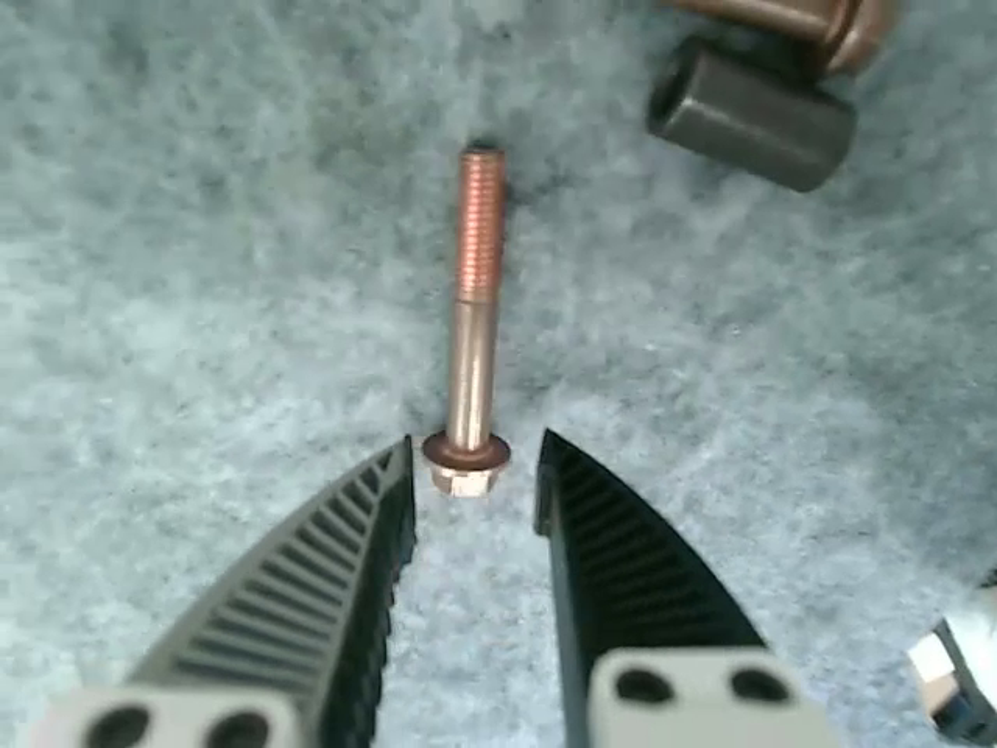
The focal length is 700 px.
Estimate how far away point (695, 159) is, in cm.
14.3
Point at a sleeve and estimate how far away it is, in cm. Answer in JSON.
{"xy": [748, 116], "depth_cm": 13.0}
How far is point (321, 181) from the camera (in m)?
0.140
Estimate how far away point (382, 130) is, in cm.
13.6
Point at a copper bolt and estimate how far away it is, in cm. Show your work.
Pixel: (472, 312)
Edge pixels: (462, 153), (466, 496)
Size in pixels = sqrt((466 - 462)^2 + (496 - 153)^2) = 343 px
True size ≈ 7.5 cm
Distance from the camera = focal length * true size / size in pixels = 700 * 7.5 / 343 = 15.3 cm
